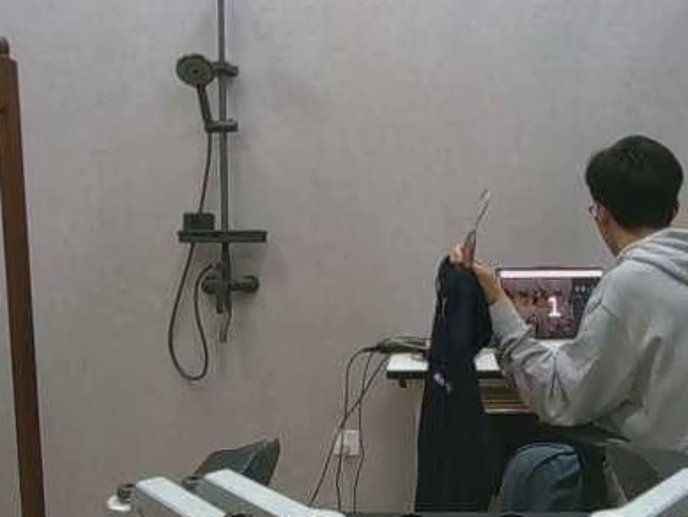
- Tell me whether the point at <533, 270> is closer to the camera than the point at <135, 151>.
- yes
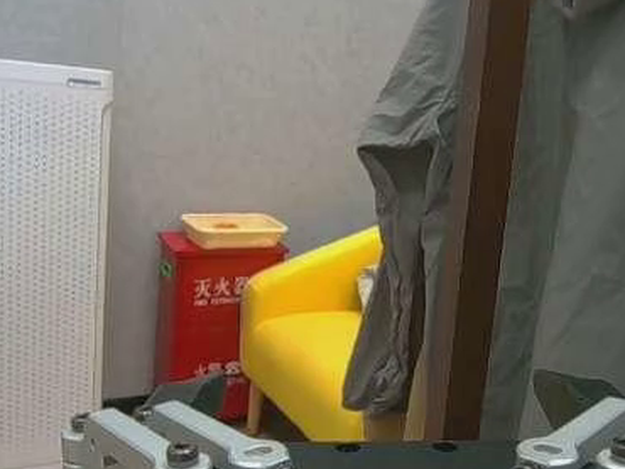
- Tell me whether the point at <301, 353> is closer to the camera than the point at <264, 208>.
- yes
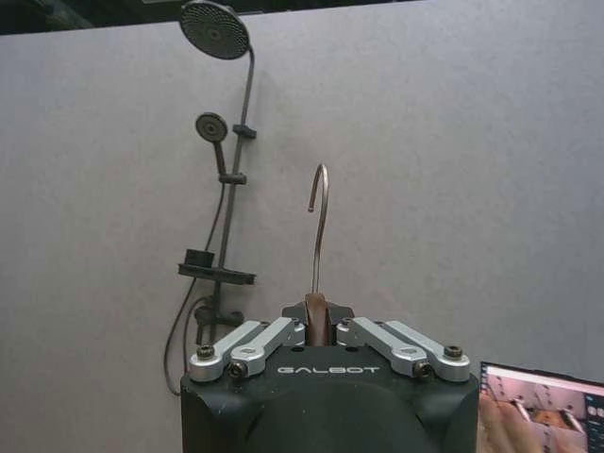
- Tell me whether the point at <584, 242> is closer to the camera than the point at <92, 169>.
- yes
